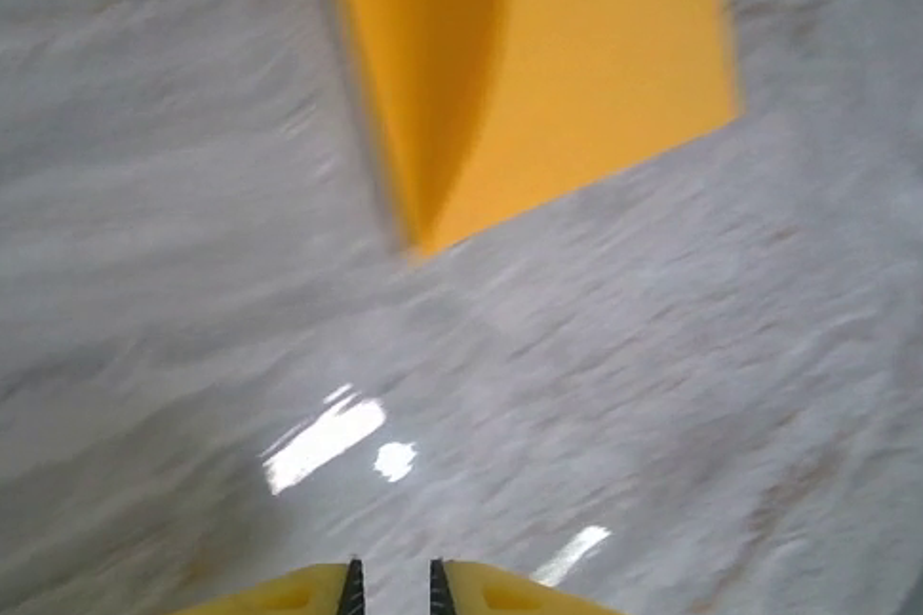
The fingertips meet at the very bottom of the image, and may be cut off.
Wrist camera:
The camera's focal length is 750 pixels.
Centering the tool tip on the paper @ (568, 35) calls for a sideways translation of thirty millimetres right.
Seen from the wrist camera, the paper @ (568, 35) sits off the gripper axis vertically, at sixty-one millimetres up.
The paper @ (568, 35) lies at roughly one hundred thirty millimetres from the camera.
